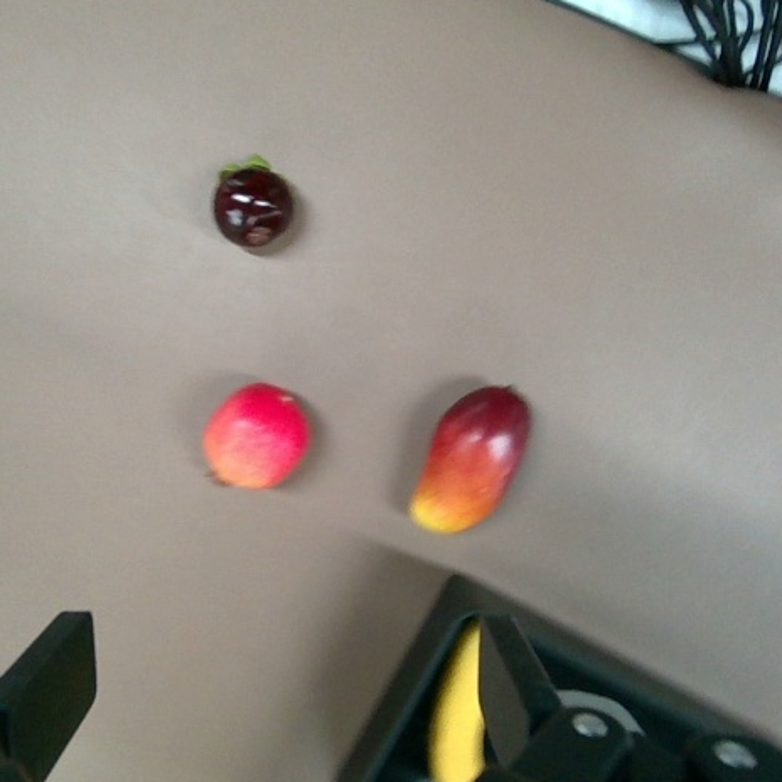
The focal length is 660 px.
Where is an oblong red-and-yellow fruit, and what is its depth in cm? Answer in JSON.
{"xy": [481, 437], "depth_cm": 46.7}
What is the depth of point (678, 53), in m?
0.48
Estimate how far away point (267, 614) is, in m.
0.55
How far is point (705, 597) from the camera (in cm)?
51.9
